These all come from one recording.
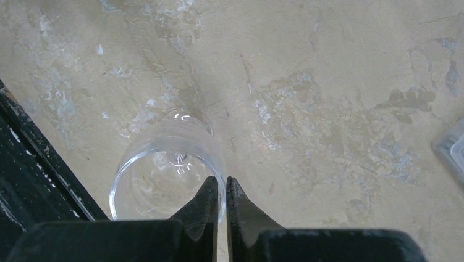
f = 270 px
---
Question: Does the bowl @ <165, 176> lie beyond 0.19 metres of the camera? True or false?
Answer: true

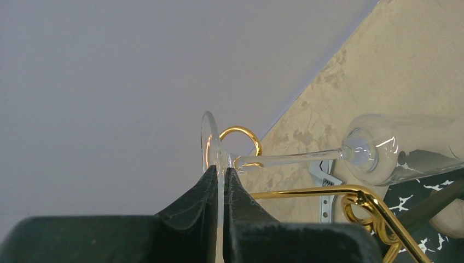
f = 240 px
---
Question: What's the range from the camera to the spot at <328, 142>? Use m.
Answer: 0.431 metres

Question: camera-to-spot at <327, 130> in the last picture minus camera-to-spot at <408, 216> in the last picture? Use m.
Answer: 0.273 metres

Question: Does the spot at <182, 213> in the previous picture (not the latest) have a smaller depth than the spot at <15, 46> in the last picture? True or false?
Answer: true

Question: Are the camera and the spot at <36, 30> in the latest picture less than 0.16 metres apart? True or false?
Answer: false

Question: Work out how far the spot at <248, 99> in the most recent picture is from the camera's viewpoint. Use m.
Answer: 0.472 metres

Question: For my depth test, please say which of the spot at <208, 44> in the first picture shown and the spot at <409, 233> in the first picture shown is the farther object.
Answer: the spot at <409, 233> in the first picture shown

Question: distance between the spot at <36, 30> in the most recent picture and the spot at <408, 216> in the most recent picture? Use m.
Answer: 0.416 metres

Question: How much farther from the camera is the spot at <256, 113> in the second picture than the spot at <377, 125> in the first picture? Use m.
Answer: 0.182 metres

